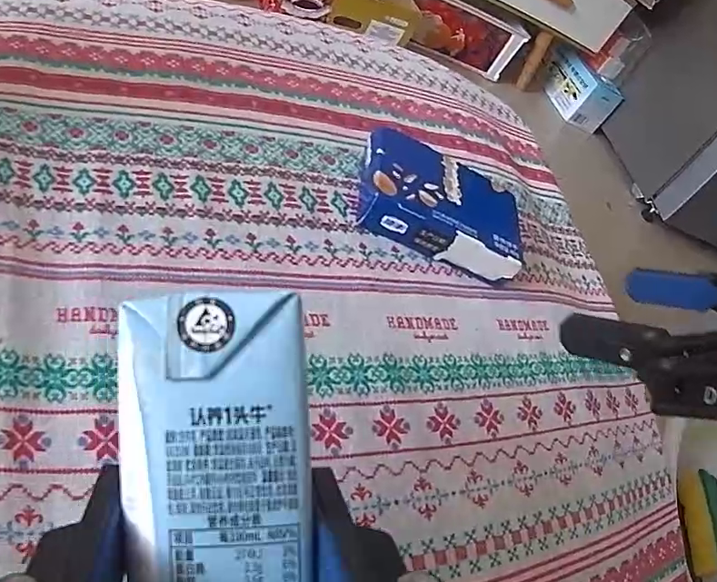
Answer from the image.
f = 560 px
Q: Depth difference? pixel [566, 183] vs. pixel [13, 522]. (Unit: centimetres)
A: approx. 102.1 cm
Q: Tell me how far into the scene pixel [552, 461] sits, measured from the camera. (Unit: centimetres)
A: approx. 25.5 cm
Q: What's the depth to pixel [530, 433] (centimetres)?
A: approx. 25.8 cm
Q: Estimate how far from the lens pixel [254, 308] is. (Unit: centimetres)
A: approx. 10.3 cm
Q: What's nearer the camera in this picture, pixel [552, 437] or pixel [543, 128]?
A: pixel [552, 437]
